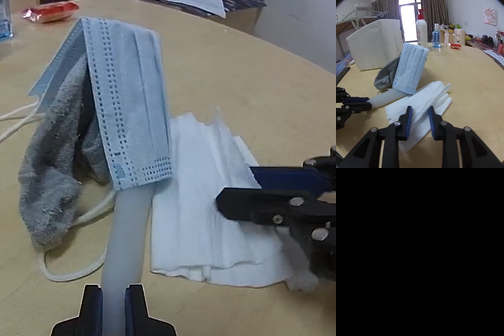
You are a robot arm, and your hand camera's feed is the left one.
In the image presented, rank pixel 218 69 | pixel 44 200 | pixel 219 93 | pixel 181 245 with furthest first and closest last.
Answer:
pixel 218 69 → pixel 219 93 → pixel 181 245 → pixel 44 200

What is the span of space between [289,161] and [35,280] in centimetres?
19.8

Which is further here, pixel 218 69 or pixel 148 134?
pixel 218 69

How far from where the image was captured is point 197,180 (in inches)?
7.31

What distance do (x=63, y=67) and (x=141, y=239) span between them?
0.09 meters

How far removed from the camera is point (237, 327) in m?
0.13

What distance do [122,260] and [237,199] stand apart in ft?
0.22

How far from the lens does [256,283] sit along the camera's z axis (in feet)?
0.50

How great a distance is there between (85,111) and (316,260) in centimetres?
12.5

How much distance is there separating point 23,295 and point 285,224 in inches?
4.85

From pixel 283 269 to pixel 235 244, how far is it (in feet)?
0.10

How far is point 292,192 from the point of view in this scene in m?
0.15

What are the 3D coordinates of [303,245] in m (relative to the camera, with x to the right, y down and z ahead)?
(0.059, 0.032, 0.130)

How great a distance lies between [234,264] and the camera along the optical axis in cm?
15.6

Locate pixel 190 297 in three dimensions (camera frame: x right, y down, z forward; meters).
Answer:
(0.011, 0.058, 0.140)

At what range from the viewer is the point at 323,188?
0.559ft

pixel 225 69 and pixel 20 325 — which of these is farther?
pixel 225 69

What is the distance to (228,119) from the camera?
27.1 centimetres

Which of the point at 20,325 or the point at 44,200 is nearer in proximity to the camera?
the point at 20,325

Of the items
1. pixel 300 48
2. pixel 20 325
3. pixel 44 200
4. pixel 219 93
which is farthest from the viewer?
pixel 300 48

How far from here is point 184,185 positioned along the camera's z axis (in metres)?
0.18

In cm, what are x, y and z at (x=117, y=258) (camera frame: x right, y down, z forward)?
(-2.2, 4.0, 13.9)

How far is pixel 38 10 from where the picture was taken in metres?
0.41
